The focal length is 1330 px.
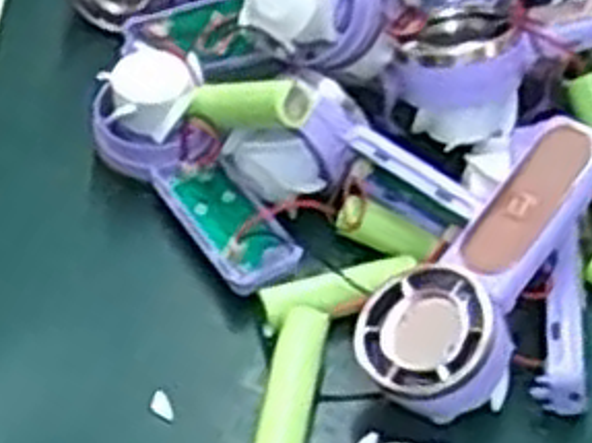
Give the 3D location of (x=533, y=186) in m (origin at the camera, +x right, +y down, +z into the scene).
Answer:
(0.067, -0.010, 0.385)

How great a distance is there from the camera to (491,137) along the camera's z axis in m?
0.429

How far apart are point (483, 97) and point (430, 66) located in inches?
0.76

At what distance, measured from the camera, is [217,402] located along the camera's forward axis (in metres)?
0.395

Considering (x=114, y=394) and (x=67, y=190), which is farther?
(x=67, y=190)

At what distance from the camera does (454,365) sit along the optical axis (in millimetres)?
364

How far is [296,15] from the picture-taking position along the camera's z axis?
1.344 ft

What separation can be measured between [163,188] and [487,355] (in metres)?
0.125

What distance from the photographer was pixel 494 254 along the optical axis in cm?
37.4

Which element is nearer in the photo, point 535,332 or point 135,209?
point 535,332

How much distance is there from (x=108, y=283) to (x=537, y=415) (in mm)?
141

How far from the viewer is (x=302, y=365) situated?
1.281 feet

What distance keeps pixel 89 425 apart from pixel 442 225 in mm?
125

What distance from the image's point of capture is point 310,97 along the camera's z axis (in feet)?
1.332

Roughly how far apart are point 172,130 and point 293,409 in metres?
0.104

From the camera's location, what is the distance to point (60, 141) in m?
0.468

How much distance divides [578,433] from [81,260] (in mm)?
166

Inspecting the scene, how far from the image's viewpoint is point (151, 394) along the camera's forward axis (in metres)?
0.397

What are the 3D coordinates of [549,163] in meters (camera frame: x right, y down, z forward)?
(0.072, -0.016, 0.385)

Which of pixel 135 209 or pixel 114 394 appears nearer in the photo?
pixel 114 394

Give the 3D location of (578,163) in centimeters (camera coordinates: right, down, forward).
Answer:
(7.9, -1.6, 38.1)
